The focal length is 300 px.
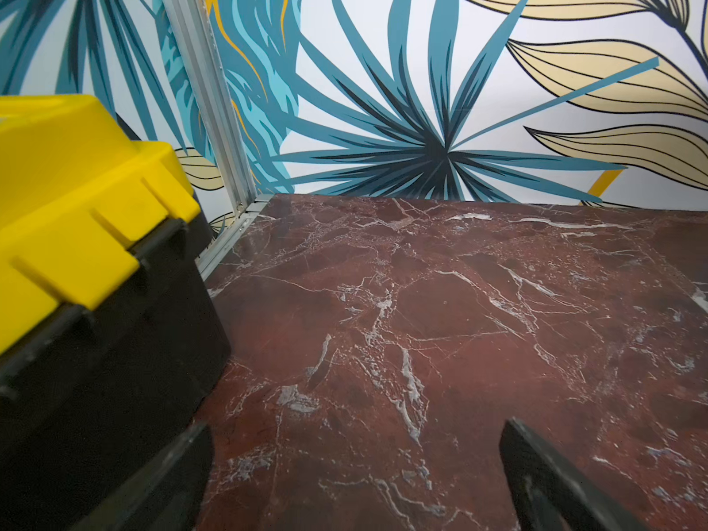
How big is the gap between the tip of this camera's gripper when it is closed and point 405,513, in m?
0.107

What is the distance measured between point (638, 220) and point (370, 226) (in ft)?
1.038

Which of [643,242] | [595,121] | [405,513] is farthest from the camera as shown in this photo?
[595,121]

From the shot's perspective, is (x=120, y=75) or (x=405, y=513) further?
(x=120, y=75)

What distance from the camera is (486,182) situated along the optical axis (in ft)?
1.373

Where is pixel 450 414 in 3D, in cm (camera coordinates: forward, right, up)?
(20.0, 6.5, -9.4)

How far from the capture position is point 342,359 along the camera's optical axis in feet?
0.777

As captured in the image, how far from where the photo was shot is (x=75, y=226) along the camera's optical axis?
110mm

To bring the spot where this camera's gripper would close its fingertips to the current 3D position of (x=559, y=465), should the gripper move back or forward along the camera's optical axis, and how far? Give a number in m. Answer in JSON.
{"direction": "back", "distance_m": 0.024}

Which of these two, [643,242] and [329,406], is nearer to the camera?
[329,406]

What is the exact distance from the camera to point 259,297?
0.294m

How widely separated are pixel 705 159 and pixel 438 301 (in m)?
0.385

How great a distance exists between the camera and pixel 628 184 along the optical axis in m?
0.385

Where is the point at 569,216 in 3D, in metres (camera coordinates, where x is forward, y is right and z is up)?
(0.363, 0.265, 0.056)

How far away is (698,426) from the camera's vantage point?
0.607 feet

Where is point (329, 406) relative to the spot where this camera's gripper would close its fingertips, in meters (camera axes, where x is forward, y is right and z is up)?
(0.114, -0.018, -0.043)

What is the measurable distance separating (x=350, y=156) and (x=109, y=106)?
0.898ft

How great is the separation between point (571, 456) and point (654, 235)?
287 millimetres

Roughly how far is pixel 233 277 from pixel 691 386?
0.386m

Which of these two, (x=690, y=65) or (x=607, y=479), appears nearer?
(x=607, y=479)

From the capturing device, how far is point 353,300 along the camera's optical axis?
0.284 m

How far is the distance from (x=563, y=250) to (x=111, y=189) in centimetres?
38.0

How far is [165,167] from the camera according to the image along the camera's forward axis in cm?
14.7

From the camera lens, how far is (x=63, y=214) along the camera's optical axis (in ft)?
0.354

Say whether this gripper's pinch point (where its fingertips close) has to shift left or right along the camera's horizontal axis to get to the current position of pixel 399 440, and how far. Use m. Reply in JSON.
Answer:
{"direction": "right", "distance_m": 0.028}

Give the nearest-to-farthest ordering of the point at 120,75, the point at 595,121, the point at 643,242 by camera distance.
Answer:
1. the point at 120,75
2. the point at 643,242
3. the point at 595,121

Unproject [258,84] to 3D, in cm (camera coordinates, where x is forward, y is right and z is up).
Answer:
(40.0, -12.8, 22.8)
